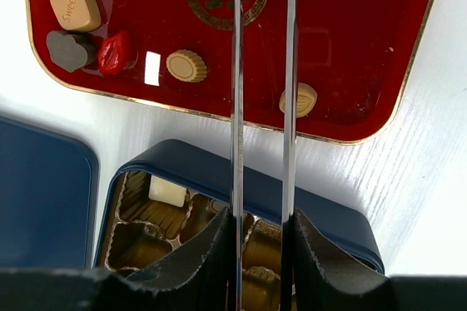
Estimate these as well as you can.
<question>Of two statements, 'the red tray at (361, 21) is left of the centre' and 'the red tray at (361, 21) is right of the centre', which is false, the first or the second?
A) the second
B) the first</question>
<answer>B</answer>
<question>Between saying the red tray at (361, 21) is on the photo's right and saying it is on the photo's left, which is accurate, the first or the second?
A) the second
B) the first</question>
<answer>B</answer>
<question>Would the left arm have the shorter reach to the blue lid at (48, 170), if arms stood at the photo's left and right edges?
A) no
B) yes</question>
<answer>B</answer>
